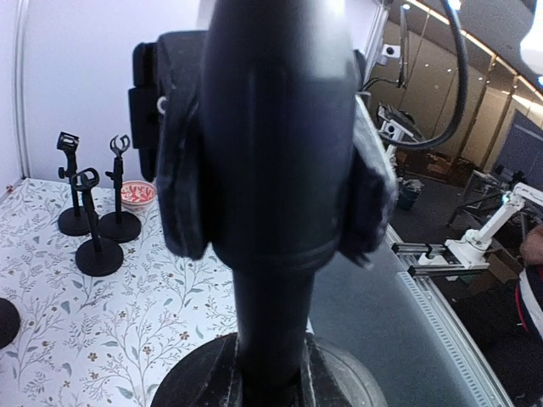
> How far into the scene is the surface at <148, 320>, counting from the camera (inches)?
Roughly 18 in
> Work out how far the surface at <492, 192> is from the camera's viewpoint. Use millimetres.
Roughly 2772 mm
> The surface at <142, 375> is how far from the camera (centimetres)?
Roughly 37 cm
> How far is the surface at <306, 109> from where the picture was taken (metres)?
Roughly 0.04 m
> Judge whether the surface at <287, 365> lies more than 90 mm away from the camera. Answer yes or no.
No
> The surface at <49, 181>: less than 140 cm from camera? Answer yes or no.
Yes
